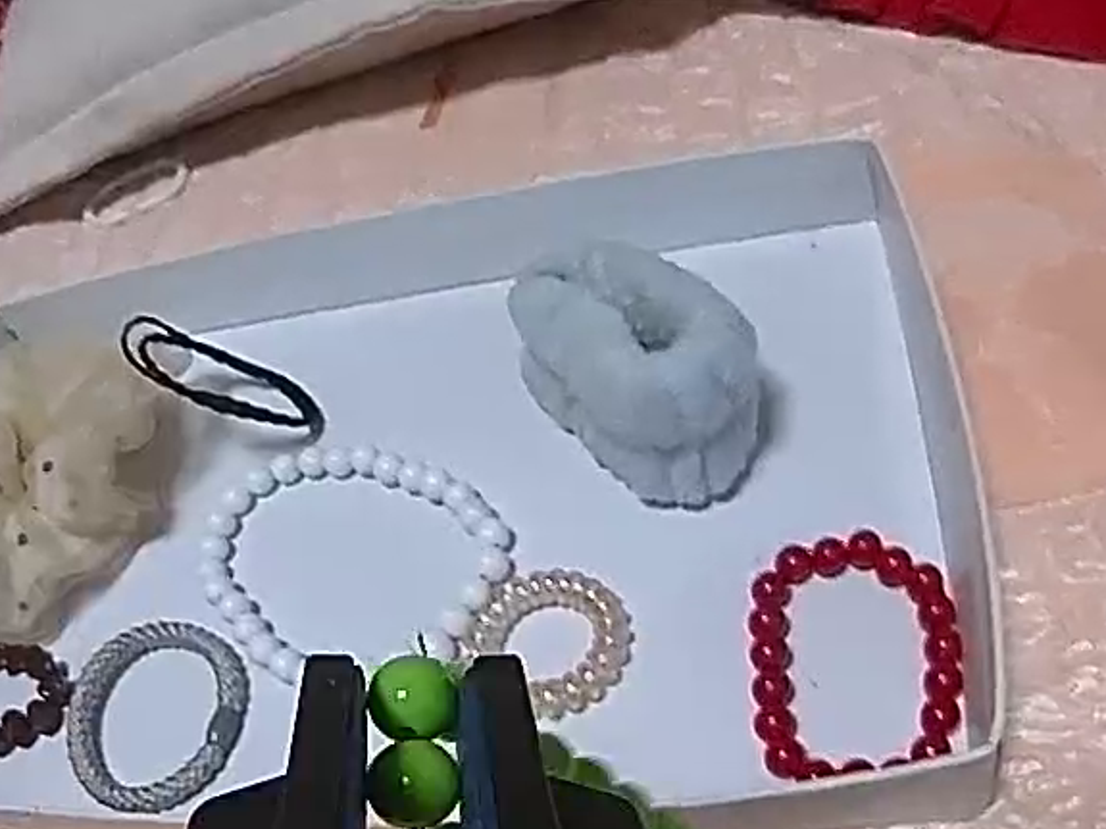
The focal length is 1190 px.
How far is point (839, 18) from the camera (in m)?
0.441
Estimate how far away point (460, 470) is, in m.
0.354
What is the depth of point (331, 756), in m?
0.100
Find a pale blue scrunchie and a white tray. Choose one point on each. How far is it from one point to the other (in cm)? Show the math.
Pale blue scrunchie: pixel (635, 351), depth ≈ 29.5 cm
White tray: pixel (389, 316), depth ≈ 41.6 cm
Offset in the image plane ≈ 6.4 cm
Depth offset = 41.6 - 29.5 = 12.1 cm
Straight-line distance = √(offset in the image plane² + depth offset²) = √(6.4² + 12.1²) = 13.7 cm
